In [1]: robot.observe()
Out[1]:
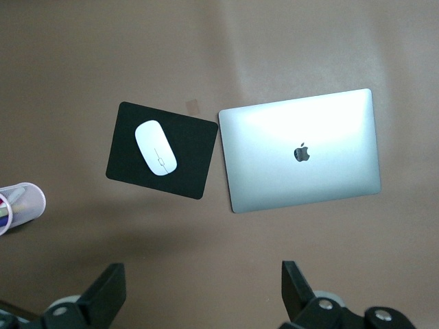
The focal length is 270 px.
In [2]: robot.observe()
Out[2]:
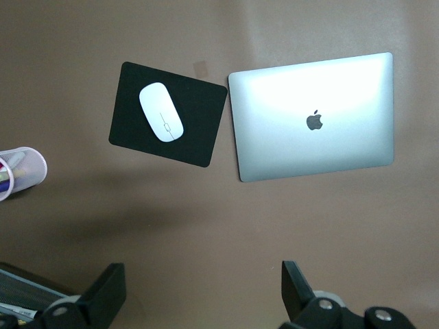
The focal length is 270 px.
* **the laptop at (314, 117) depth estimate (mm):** 503
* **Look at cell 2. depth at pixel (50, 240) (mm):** 571
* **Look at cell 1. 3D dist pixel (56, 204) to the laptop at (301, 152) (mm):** 522
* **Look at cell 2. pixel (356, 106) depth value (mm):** 498
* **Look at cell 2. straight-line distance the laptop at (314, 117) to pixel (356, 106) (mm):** 80
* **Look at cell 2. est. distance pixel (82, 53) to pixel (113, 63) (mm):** 61
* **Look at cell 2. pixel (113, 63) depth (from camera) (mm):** 499
